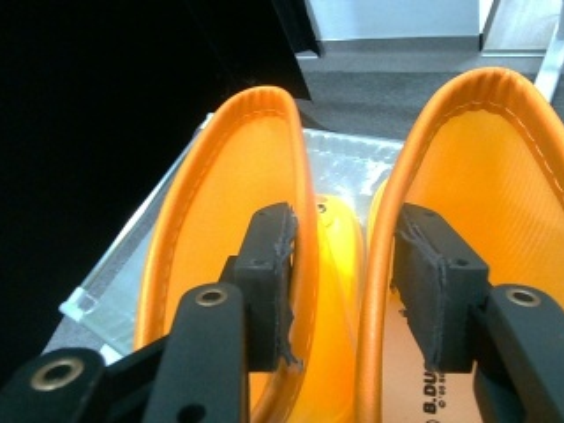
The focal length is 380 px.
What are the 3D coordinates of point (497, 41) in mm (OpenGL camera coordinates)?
(925, 730, -1568)

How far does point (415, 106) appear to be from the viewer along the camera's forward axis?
1.500 meters

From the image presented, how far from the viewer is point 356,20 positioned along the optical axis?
1.750m

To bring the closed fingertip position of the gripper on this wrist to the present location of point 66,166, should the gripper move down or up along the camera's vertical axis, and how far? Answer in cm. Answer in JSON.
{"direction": "up", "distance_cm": 14.4}

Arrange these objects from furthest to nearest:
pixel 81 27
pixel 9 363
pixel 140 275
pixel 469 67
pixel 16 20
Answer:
pixel 469 67 > pixel 9 363 > pixel 81 27 > pixel 16 20 > pixel 140 275

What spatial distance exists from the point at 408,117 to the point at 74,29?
1151 millimetres

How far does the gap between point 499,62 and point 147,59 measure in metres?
1.350

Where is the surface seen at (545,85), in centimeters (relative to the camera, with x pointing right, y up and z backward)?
(95.1, 45.6, -130.8)

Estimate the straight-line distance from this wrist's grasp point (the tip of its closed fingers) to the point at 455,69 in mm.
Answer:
1690

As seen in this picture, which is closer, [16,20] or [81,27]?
[16,20]

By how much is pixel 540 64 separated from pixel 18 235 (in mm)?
1908

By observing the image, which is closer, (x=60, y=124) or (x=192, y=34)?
(x=60, y=124)

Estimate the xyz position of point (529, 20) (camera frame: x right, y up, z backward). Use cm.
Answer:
(106.4, 82.4, -156.1)

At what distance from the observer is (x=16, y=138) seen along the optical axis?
109.4 cm

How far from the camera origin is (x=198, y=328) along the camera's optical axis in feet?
0.208

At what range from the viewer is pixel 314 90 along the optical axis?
1.801m

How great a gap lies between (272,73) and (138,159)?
58.4cm

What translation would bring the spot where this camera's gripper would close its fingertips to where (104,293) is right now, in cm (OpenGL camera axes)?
(-19.0, -7.4, -27.7)

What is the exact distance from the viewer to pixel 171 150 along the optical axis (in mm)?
1481

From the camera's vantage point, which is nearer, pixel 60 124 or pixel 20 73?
pixel 20 73

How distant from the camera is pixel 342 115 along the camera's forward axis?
64.51 inches

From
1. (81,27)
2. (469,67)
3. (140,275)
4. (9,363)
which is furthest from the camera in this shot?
(469,67)

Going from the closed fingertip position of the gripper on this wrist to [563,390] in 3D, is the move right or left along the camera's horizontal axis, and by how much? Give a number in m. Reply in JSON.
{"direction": "right", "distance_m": 0.020}

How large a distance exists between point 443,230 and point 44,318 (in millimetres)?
1494

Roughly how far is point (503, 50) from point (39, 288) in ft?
6.362

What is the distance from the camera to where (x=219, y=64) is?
1.498 m

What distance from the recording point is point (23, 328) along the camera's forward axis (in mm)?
1253
